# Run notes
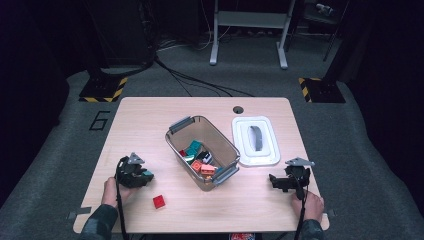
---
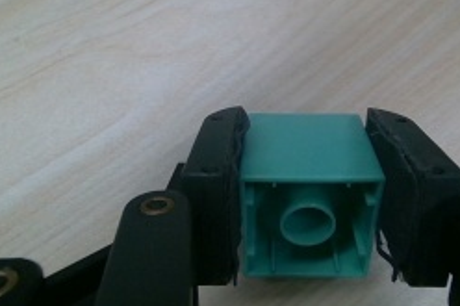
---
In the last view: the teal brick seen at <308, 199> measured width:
28mm
